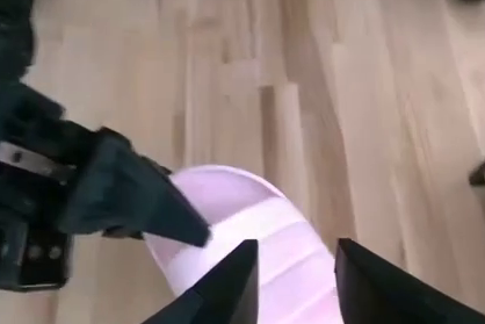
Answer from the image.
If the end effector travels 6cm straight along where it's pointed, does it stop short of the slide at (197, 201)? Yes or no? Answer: yes
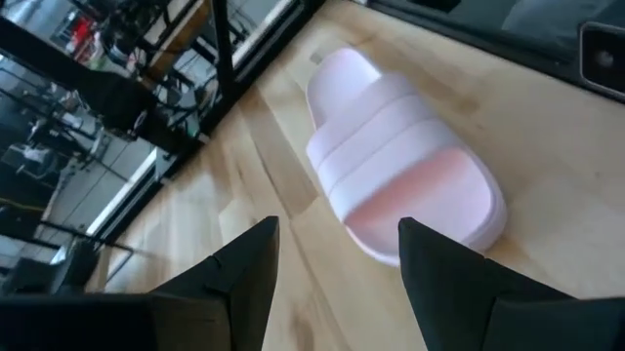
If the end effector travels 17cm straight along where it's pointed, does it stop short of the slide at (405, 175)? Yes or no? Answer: no
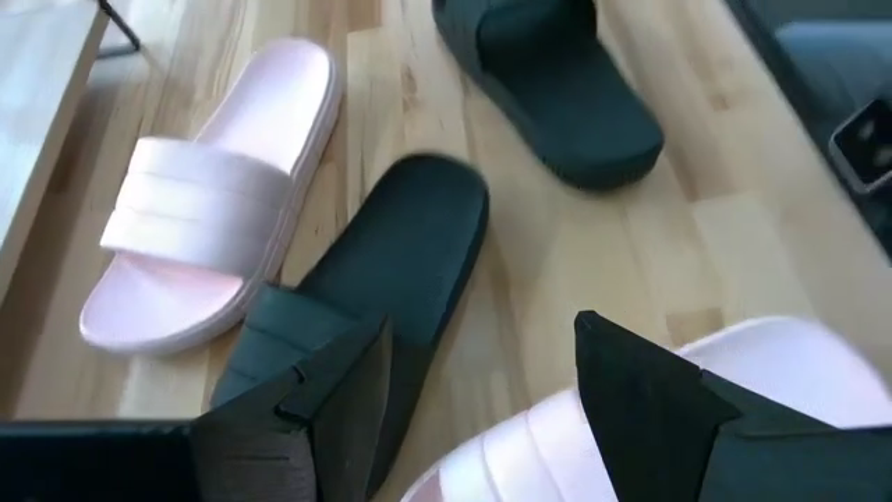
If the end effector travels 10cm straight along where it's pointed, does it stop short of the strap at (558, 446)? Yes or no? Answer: no
